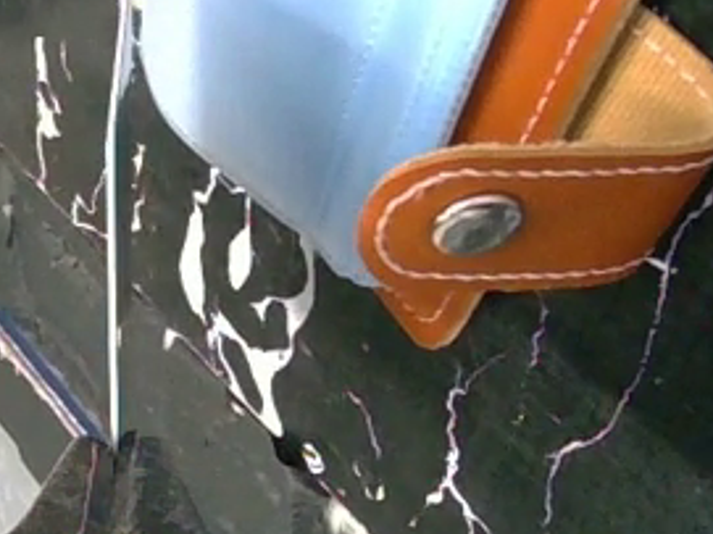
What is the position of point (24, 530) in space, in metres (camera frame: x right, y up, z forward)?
(-0.031, -0.025, 0.102)

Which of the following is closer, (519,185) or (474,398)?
(519,185)

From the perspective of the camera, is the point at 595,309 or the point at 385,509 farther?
the point at 385,509

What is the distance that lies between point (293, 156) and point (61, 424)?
7.39 inches

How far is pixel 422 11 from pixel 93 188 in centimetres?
14.2

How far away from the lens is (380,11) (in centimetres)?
15.0

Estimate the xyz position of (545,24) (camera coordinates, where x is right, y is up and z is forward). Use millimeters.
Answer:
(20, 27, 133)

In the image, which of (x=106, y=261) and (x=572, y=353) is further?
(x=106, y=261)

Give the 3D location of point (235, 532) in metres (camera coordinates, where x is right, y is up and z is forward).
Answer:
(-0.030, -0.064, 0.271)

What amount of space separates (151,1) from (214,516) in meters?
0.134

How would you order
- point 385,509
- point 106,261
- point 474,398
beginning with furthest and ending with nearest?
point 106,261 > point 385,509 > point 474,398

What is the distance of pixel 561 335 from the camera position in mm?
167

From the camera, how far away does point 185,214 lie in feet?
0.776

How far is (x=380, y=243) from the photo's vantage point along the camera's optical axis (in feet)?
0.400

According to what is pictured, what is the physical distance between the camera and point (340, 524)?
231 millimetres

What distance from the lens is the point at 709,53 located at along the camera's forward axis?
13.5 cm

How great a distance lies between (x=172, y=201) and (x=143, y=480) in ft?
0.419

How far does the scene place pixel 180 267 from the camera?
0.246 metres

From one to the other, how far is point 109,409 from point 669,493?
0.601ft

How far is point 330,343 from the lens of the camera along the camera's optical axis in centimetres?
21.1

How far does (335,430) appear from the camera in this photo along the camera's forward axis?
8.65 inches

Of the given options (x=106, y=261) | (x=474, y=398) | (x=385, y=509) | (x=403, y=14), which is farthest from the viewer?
(x=106, y=261)
